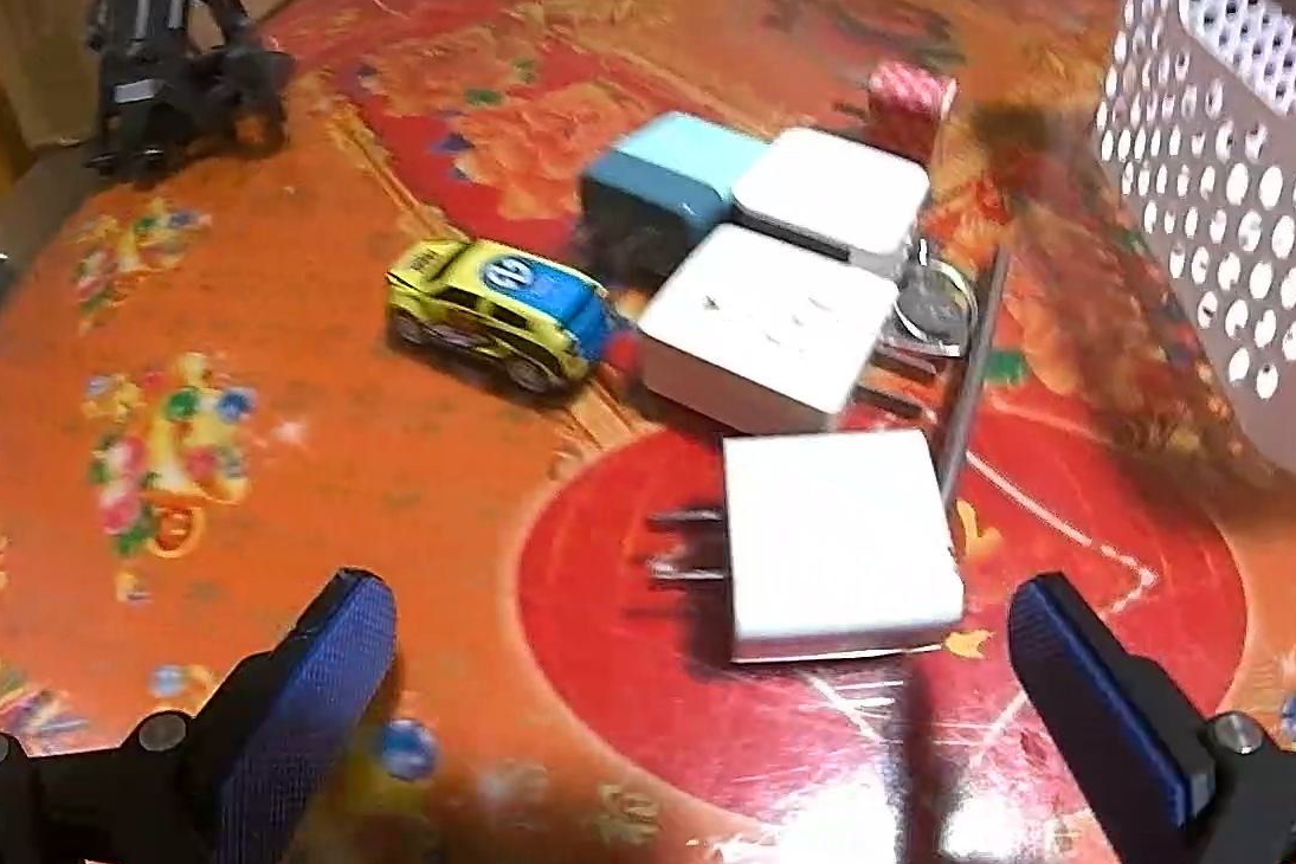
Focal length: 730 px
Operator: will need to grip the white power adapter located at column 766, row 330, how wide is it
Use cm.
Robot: approx. 5.0 centimeters
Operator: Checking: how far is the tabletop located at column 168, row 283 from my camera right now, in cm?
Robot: approx. 21.0 centimeters
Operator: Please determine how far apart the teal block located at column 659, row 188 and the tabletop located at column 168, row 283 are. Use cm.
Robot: approx. 18.3 centimeters
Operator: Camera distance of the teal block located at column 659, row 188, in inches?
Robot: approx. 7.6 inches
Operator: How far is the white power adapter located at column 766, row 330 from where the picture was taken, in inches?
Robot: approx. 6.4 inches
